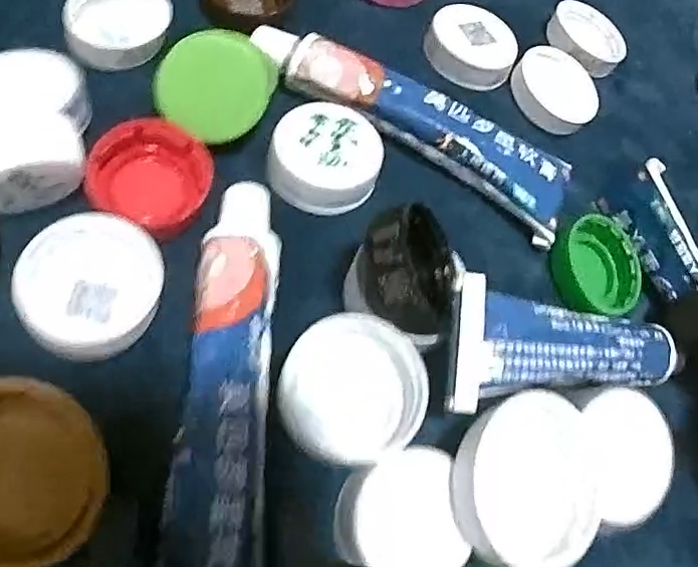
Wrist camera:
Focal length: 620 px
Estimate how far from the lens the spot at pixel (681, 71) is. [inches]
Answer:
approximately 9.7 in
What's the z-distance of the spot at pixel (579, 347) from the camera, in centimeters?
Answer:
approximately 15.3 cm
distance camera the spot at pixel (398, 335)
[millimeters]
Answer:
approximately 141 mm
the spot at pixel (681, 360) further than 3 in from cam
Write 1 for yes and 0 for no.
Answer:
1
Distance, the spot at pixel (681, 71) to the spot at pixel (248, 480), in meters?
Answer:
approximately 0.262 m
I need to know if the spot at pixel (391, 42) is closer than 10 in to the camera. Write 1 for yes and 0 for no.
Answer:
1
